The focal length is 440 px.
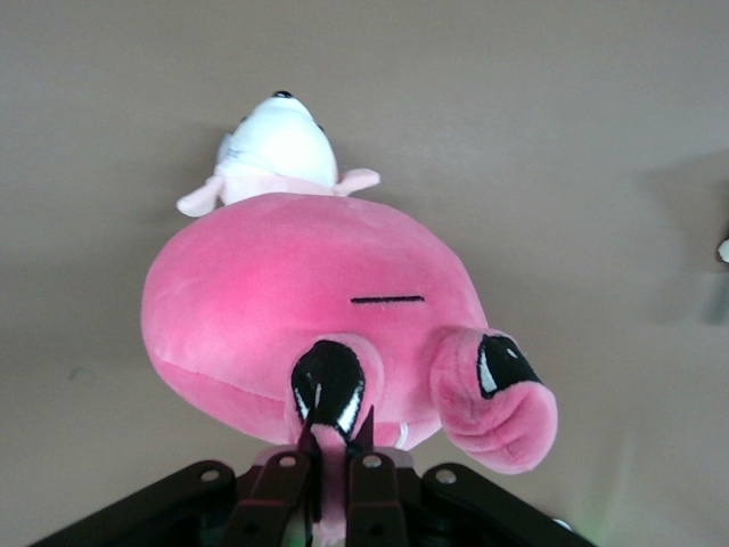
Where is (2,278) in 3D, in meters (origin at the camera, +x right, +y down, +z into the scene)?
(-0.378, 0.000, 0.453)

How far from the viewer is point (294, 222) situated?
19.7 cm

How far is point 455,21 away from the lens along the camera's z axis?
52.5cm

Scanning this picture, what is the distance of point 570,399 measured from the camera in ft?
2.221

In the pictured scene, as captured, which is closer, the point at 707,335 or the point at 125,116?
the point at 125,116

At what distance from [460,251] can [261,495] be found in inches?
20.11

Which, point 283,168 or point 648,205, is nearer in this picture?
point 283,168

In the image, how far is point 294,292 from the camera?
18.0 cm

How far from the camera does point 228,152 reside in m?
0.346

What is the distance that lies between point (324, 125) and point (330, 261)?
365mm

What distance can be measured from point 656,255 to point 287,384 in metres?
0.705

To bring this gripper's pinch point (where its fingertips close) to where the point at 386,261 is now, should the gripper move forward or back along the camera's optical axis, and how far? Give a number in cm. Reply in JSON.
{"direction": "forward", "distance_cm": 2.5}

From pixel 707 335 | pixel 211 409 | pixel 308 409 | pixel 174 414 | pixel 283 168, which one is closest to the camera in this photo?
pixel 308 409

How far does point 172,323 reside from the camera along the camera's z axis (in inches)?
7.14

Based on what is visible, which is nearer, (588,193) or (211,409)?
(211,409)

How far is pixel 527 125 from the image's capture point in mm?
576

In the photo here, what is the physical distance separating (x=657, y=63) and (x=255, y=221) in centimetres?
67.2

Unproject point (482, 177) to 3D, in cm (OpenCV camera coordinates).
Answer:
(14.8, -13.1, 57.2)

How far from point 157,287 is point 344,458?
4.54 inches

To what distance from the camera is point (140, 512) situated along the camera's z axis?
0.096 metres

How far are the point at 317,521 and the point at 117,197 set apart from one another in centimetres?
45.2

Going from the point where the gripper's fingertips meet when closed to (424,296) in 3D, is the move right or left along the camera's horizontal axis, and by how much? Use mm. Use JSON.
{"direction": "right", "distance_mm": 34}

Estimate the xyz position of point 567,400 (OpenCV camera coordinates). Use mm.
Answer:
(308, 188, 676)

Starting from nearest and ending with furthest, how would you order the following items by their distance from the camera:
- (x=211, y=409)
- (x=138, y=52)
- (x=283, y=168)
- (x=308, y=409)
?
(x=308, y=409) < (x=211, y=409) < (x=283, y=168) < (x=138, y=52)

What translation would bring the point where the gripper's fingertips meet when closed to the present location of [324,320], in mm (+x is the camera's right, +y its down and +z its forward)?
(-7, -45, 12)

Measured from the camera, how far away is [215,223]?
0.203 metres

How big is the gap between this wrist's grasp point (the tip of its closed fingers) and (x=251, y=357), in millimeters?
48
